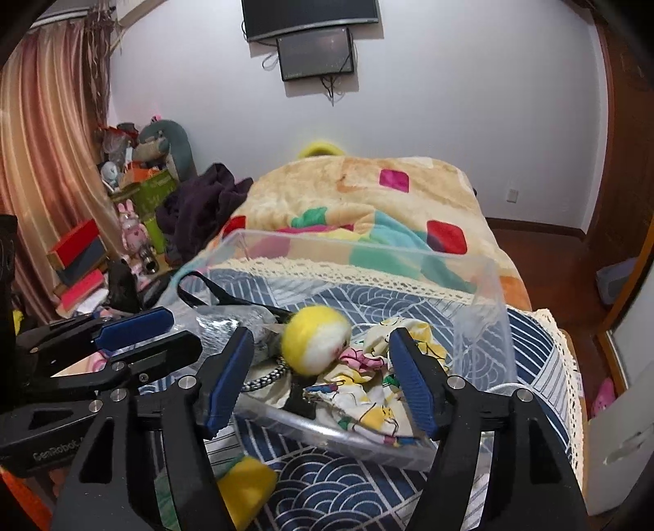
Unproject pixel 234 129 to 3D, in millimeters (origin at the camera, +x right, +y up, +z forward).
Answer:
(-535, 895, 1350)

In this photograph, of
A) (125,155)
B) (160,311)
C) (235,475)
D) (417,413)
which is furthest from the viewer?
(125,155)

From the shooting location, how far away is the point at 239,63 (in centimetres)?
106.1

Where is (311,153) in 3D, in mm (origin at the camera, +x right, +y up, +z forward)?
(-50, 688, 1371)

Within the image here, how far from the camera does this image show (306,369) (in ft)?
0.487

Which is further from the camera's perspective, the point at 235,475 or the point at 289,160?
the point at 289,160

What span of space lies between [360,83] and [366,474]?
1.506 meters

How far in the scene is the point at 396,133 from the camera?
4.037 feet

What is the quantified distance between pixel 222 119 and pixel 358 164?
1.159m

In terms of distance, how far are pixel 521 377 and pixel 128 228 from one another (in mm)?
1232

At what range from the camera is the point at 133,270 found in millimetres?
761

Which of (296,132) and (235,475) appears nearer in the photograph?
(235,475)

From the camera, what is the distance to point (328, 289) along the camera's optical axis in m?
0.277

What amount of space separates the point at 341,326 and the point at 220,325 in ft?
0.262

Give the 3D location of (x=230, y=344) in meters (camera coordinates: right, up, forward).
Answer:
(-0.036, -0.030, 0.096)

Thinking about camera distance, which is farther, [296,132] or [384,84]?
[296,132]

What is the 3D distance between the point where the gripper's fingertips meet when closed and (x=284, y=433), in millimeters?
91

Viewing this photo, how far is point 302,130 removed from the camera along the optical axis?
4.316ft

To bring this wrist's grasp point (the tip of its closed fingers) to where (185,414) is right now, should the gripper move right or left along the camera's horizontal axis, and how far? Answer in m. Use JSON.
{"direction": "left", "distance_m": 0.040}

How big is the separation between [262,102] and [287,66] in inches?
11.33

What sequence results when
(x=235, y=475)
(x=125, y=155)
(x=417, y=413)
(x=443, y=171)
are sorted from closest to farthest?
(x=417, y=413) → (x=235, y=475) → (x=443, y=171) → (x=125, y=155)

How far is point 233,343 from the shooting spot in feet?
0.317

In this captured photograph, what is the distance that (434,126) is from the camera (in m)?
1.147

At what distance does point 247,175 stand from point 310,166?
3.272 ft

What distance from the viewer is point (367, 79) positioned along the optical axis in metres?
1.055

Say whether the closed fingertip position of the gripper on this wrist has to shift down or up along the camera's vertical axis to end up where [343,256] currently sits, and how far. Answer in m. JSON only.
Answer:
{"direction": "up", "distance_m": 0.055}

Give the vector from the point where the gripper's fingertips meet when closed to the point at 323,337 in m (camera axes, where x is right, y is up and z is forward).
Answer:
(0.001, -0.002, 0.016)
